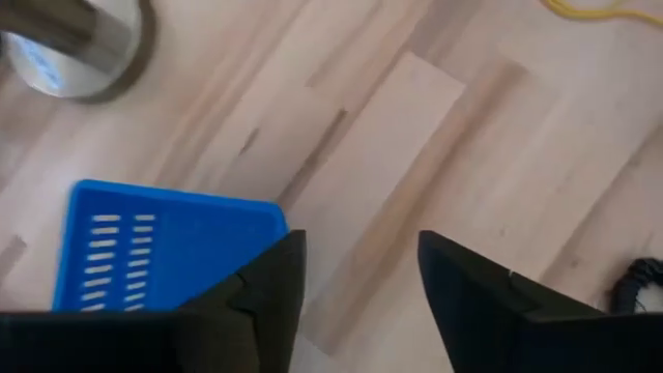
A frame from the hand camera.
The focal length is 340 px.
Operator: If we only count the gripper's forward direction, how far is the blue basket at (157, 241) from the fingertips?
Robot: Roughly 9.4 centimetres
Operator: The blue basket, left of the hand or right of it?
Robot: Left
